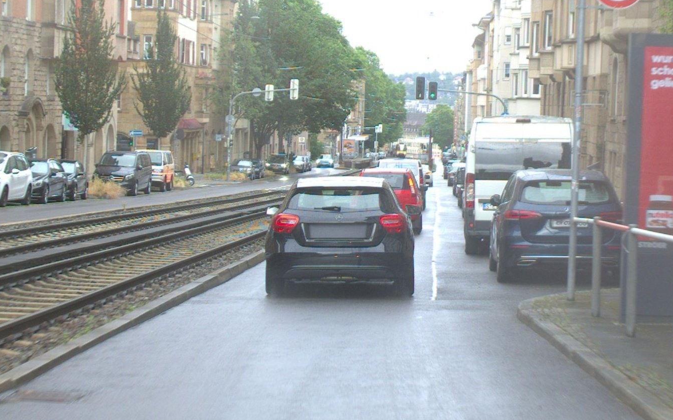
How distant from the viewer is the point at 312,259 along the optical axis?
19537 millimetres

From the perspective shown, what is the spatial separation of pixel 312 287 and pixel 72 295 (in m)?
2.87

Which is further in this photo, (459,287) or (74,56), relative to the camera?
(74,56)

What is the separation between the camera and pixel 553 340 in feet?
48.0

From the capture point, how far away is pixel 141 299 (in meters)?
18.6

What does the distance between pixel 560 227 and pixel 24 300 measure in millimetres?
7368

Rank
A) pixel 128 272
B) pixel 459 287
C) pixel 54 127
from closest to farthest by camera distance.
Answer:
pixel 459 287
pixel 128 272
pixel 54 127

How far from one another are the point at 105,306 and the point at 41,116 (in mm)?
55203

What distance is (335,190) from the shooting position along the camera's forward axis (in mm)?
19842

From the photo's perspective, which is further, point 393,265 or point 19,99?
point 19,99

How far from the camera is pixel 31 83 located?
71.3 m

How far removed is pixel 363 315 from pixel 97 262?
910 centimetres

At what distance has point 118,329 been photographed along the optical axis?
591 inches

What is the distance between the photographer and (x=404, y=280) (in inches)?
789

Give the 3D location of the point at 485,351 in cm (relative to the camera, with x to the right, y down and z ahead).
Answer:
(119, 111, 1369)

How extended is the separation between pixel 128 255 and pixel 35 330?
11.8 m

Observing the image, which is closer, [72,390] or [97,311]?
[72,390]

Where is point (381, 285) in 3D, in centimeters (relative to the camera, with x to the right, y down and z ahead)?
(51, 85, 1953)

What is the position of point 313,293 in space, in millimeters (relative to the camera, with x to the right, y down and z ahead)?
(-259, 967, 19937)

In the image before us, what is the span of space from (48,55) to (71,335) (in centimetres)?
6121

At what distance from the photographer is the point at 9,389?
11.3 meters

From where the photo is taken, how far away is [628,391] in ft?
36.3

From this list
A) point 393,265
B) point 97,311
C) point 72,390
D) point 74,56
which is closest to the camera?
point 72,390
